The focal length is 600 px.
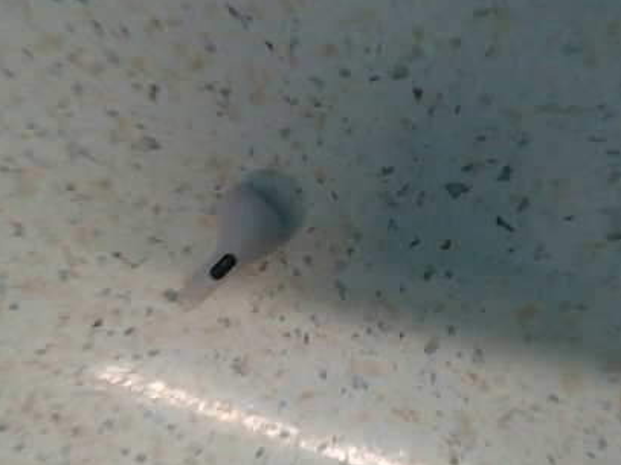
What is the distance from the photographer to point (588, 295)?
124mm

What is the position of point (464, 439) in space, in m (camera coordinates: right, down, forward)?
(0.034, 0.047, 0.133)

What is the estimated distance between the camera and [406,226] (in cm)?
13.0

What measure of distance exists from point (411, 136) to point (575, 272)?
4.3 cm

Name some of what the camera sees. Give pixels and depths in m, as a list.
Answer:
- pale earbud (243, 234): 0.132 m

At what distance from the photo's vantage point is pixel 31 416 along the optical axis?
0.159 meters

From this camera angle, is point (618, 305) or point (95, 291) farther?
point (95, 291)

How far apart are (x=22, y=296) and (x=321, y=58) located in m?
0.099

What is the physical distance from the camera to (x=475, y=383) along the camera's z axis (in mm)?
131

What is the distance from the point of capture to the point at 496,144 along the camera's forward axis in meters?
0.125

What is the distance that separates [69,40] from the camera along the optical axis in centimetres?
14.3

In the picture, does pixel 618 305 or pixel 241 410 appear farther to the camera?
pixel 241 410

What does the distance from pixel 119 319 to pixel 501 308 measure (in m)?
0.091

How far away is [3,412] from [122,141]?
0.087m

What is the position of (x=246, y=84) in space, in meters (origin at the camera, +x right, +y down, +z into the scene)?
(-0.014, -0.033, 0.135)

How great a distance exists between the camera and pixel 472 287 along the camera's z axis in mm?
129

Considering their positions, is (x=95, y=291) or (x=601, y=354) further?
(x=95, y=291)

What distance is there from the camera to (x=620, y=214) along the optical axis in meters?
0.121
